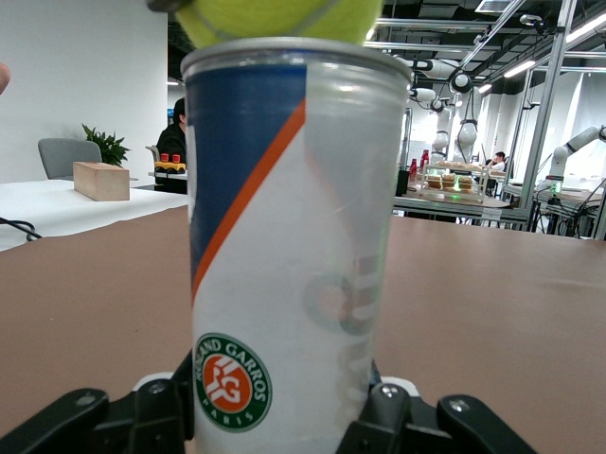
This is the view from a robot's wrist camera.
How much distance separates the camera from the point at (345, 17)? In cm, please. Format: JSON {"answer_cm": 8.9}
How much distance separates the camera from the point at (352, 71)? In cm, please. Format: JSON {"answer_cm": 8.4}
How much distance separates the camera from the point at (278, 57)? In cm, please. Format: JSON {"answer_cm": 8.1}
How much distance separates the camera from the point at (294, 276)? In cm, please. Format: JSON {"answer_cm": 9.4}
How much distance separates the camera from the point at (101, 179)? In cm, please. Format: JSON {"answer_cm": 105.6}
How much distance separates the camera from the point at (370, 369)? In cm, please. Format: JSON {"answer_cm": 11.5}
